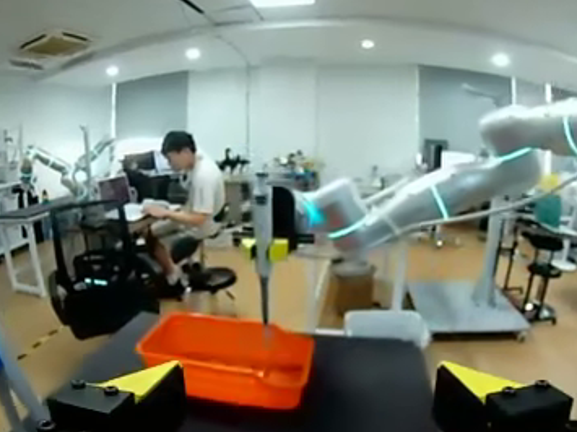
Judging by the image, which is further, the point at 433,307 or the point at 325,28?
the point at 325,28

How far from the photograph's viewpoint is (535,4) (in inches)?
80.09

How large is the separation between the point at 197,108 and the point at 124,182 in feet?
11.859

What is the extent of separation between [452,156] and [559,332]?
3.381 metres

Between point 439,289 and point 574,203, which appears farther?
point 574,203

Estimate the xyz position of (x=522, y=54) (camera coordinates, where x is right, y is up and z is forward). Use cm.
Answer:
(286.0, 209.5, 323.1)

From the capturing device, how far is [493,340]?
6.136 ft

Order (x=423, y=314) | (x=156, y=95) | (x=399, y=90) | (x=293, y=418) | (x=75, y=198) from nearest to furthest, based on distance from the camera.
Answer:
(x=293, y=418) < (x=423, y=314) < (x=75, y=198) < (x=399, y=90) < (x=156, y=95)

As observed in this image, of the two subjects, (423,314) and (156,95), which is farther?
(156,95)

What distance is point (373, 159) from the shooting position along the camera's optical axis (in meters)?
5.067

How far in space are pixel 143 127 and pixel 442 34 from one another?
5.042 metres

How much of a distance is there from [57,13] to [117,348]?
3314mm

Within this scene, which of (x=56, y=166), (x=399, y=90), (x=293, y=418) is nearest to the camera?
(x=293, y=418)

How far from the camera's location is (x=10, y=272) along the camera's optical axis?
2.530 meters

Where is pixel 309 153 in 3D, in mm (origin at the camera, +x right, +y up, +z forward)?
(316, 953, 5187)

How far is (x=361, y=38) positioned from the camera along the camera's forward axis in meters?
3.748

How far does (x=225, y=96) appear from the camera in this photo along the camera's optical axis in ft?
17.611

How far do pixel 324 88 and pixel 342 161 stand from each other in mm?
1171

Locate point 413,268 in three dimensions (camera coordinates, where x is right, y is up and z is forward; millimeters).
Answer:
(1235, -515, 3227)

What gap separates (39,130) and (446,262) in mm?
5887

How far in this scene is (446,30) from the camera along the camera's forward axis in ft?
10.131

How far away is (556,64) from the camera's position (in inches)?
124.41

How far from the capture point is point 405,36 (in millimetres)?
3518
